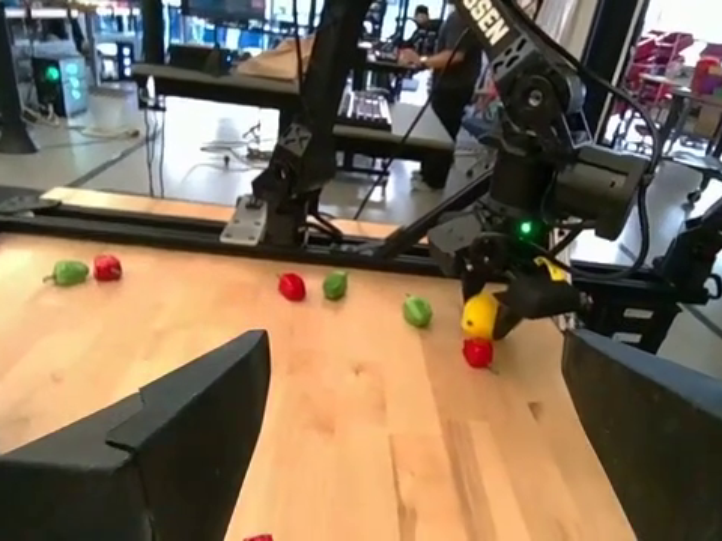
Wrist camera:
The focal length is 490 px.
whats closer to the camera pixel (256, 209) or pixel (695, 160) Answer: Pixel (256, 209).
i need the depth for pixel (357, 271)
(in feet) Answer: 2.2 feet.
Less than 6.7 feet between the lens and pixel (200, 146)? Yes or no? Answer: No.
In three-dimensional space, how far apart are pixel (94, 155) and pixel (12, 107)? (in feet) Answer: 1.9 feet.
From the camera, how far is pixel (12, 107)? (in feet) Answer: 11.0 feet.
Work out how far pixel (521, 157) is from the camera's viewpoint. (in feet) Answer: 1.4 feet.
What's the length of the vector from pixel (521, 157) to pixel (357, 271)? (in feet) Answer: 1.0 feet.
